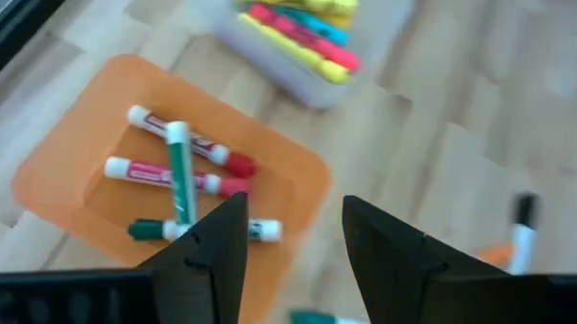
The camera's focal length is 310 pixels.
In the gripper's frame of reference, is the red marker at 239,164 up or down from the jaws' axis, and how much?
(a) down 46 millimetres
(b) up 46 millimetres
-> (a) down 46 millimetres
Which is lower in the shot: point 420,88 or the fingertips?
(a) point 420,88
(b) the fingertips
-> (b) the fingertips
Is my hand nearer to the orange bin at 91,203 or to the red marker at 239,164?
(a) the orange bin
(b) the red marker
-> (b) the red marker
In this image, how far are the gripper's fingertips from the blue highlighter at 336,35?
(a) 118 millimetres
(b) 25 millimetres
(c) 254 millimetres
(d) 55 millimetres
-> (c) 254 millimetres
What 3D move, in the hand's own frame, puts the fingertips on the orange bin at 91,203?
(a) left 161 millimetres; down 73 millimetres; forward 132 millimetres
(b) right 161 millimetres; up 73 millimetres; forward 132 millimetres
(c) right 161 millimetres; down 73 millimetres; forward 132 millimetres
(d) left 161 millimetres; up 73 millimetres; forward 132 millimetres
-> (a) left 161 millimetres; down 73 millimetres; forward 132 millimetres
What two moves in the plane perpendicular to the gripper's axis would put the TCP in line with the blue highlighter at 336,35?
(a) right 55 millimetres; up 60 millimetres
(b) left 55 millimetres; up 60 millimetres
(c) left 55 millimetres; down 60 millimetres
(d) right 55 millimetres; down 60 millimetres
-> (a) right 55 millimetres; up 60 millimetres
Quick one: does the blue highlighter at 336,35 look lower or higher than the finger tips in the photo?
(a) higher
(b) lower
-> (a) higher
